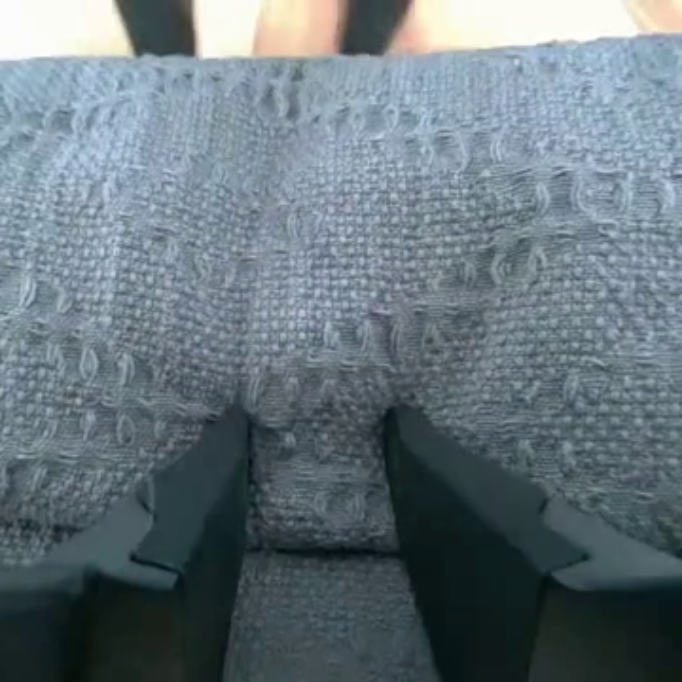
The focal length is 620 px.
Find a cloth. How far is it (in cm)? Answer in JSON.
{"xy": [12, 258], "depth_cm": 10.9}
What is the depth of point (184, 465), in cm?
8.4
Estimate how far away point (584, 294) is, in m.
0.10
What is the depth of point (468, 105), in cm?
11.5
